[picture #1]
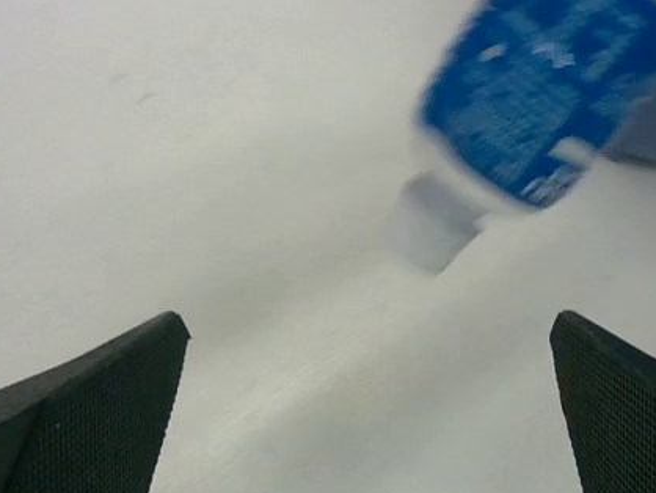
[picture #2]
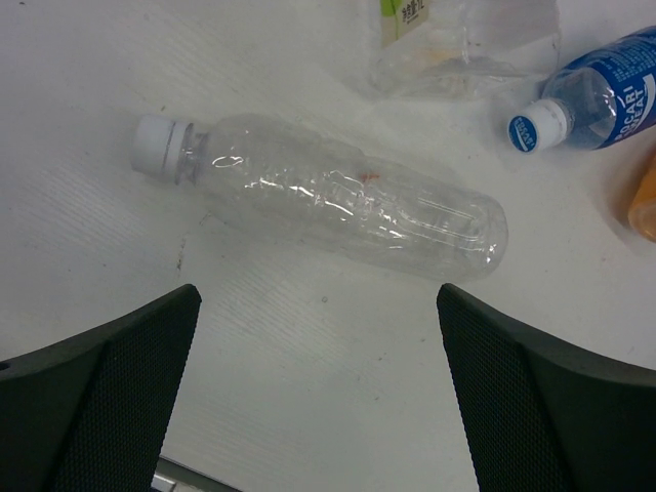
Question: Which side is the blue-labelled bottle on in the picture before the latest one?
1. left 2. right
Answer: 2

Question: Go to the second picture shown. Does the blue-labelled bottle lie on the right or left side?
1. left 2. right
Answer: 2

